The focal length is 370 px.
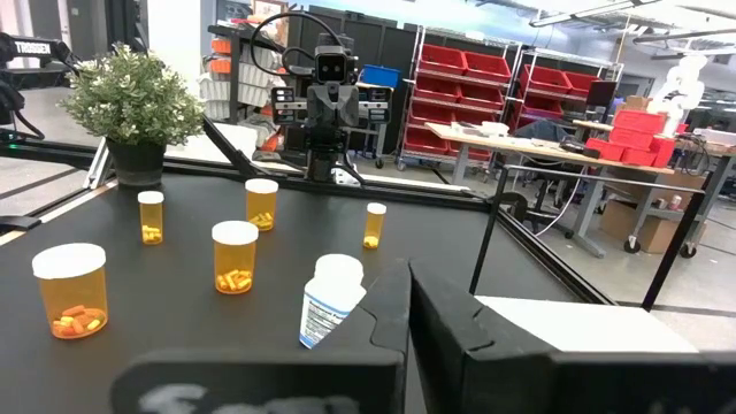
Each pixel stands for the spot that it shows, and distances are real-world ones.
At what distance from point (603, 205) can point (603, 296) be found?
12.303ft

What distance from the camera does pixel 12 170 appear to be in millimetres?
2729

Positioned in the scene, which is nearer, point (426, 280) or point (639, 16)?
point (426, 280)

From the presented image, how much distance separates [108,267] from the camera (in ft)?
1.315

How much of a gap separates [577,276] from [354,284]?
0.369 m

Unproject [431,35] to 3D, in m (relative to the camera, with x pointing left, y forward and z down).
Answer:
(-0.725, 4.341, -2.033)

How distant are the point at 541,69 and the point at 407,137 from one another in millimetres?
1756

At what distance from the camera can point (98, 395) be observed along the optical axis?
25.8 cm

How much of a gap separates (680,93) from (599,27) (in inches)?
105.04

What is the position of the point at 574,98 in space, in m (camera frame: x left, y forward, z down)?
(-2.396, 4.336, -1.296)

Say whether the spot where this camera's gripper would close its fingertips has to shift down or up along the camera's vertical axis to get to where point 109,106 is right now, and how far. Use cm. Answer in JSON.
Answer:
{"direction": "up", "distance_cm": 16.5}

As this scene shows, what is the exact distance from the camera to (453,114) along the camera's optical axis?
4377 millimetres

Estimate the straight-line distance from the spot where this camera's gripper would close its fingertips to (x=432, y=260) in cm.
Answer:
43.9

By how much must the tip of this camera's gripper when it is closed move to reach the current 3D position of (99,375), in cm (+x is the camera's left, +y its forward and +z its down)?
(21.1, 16.4, 10.5)

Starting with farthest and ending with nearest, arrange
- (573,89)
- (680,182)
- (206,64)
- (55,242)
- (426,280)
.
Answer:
(573,89), (680,182), (206,64), (55,242), (426,280)

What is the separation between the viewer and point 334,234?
1.884ft

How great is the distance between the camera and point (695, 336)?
81.13 inches

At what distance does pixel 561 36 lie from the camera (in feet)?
15.866

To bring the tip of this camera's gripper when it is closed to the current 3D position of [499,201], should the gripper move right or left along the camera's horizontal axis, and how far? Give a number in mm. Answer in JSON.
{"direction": "right", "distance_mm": 106}

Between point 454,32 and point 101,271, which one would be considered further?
point 454,32

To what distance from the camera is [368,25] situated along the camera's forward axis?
4178 millimetres

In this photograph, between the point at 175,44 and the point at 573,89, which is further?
the point at 573,89

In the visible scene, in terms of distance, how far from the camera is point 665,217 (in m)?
3.028

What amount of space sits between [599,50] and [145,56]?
5.821 meters

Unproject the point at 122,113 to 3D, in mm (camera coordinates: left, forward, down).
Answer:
(359, 536, -139)

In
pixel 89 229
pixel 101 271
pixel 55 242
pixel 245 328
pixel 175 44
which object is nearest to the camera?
pixel 101 271

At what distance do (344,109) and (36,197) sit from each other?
8.860 ft
